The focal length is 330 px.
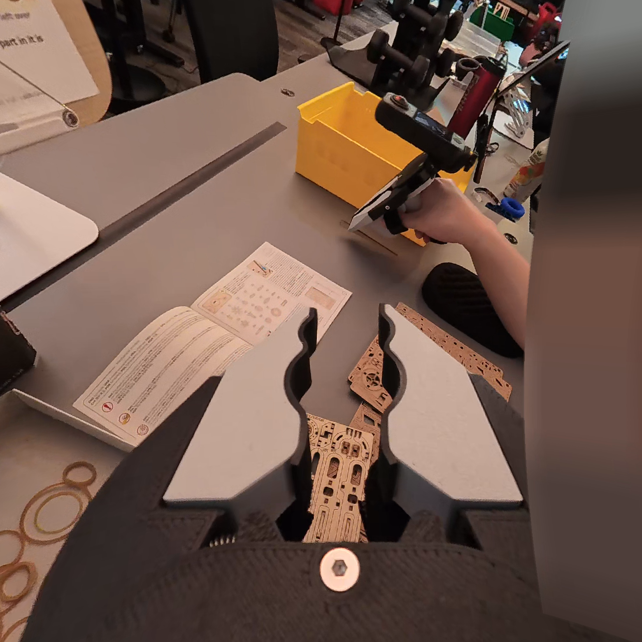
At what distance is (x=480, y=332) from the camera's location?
0.468 m

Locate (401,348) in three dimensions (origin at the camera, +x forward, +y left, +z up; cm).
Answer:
(10.3, -2.6, -0.9)

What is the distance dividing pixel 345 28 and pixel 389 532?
480.1 centimetres

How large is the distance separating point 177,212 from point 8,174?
7.11 inches

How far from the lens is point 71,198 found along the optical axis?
1.448ft

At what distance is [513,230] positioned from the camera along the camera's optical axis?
715mm

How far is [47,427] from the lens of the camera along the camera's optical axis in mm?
287

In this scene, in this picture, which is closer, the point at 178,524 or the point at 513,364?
the point at 178,524

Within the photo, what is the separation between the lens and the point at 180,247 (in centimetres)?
43.8

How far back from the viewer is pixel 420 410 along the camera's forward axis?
0.080 metres

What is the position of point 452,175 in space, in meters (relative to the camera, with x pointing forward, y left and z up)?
(0.665, -0.273, 0.292)

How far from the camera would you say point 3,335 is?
0.890ft

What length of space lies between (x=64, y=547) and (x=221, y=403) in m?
0.038

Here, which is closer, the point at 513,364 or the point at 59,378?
the point at 59,378

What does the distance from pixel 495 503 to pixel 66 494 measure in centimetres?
31.9

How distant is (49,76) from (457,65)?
4.828ft

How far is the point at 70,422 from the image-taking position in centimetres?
28.0

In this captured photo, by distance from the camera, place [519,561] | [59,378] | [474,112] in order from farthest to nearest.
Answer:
[474,112], [59,378], [519,561]

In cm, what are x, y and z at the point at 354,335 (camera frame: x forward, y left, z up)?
(42.5, -4.7, -2.0)

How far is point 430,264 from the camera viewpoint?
0.559 m

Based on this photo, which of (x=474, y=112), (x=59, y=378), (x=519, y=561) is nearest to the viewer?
(x=519, y=561)

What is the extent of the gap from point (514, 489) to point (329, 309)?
383mm
